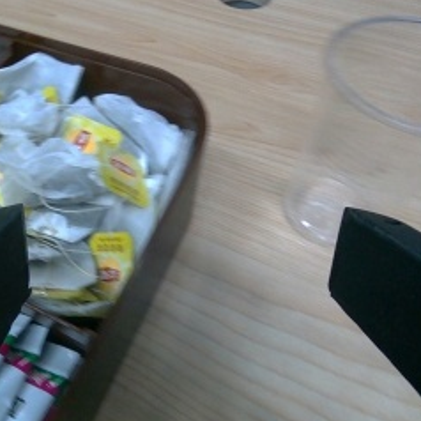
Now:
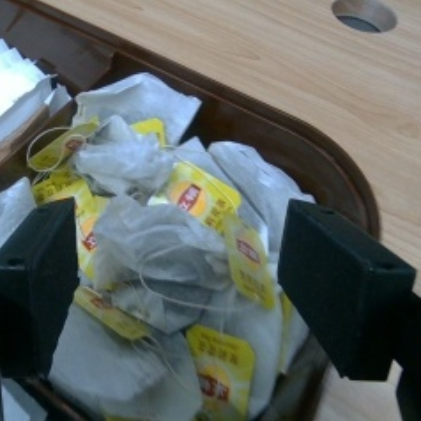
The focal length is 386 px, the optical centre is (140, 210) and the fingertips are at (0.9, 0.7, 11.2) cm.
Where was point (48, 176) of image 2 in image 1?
out of view
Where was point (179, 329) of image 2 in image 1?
[81, 239]
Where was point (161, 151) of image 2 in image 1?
[47, 103]
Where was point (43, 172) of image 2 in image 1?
out of view
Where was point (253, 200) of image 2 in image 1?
[132, 135]
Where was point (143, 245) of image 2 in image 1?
[38, 171]
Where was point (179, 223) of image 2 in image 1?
[63, 151]
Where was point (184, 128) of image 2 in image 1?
[72, 89]
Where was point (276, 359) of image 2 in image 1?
[148, 239]
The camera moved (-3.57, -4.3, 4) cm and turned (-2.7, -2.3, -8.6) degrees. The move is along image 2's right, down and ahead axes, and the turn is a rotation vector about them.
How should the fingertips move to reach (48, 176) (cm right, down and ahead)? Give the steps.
Same point in image 1: out of view, so can't triangulate
Estimated depth ≈ 16.2 cm
Right of the camera = (x − centre x) × depth / focal length = (48 − 140) × 16.2 / 386 = -3.9 cm
Down from the camera = (y − centre y) × depth / focal length = (176 − 210) × 16.2 / 386 = -1.4 cm
From the fingertips = (right, down, depth) − fingertips = (-3.9, -1.4, 16.2) − (0.9, 0.7, 11.2) = (-4.8, -2.1, 5.0) cm
Between the fingers? no
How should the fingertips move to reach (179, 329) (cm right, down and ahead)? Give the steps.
Same point in image 1: (81, 239)
Lens distortion: small
Without the rotation = (81, 239) rotated by (2.7, 2.3, 8.6) degrees = (95, 213)
Parallax in y = 213 − 329 = -116 px
Pixels from centre = 213 − 210 = 3 px
Depth = (focal length × move down − pixels from centre × move ahead) / parallax = (386 × (-4.3) − 3 × 4) / (-116) = (-1659.8 − 12) / (-116) = -1671.8 / (-116) = 14.4 cm
Right of the camera = (x − centre x) × depth / focal length = (179 − 140) × 14.4 / 386 = 1.5 cm
Down from the camera = (y − centre y) × depth / focal length = (329 − 210) × 14.4 / 386 = 4.4 cm
From the fingertips = (right, down, depth) − fingertips = (1.5, 4.4, 14.4) − (0.9, 0.7, 11.2) = (0.6, 3.7, 3.2) cm
Between the fingers? no
